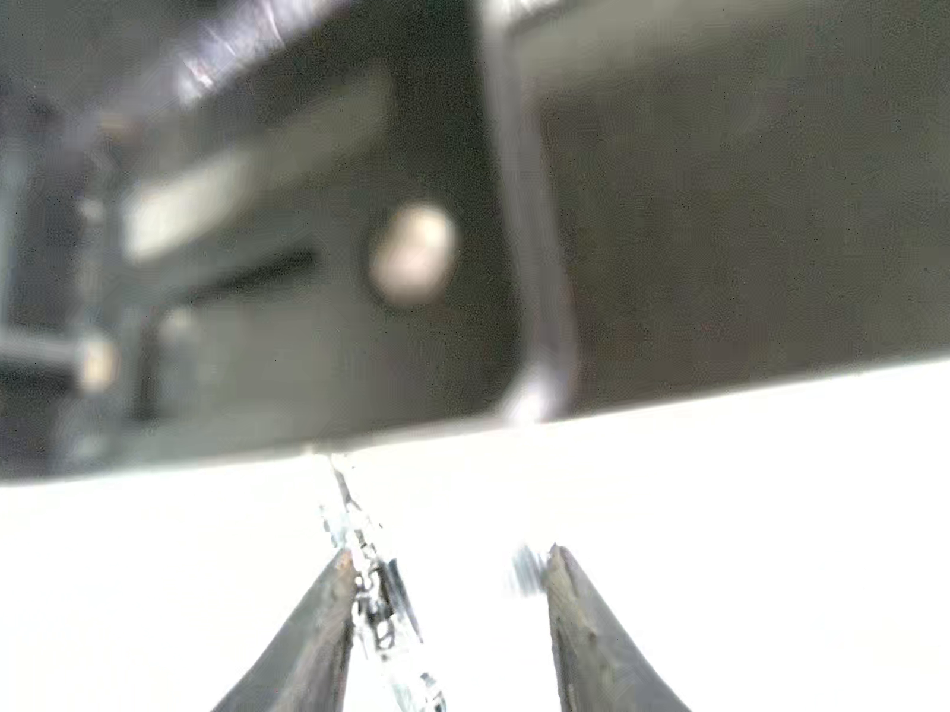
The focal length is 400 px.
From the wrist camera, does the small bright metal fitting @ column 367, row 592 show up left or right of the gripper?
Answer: left
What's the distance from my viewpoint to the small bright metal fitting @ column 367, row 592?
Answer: about 9.0 cm
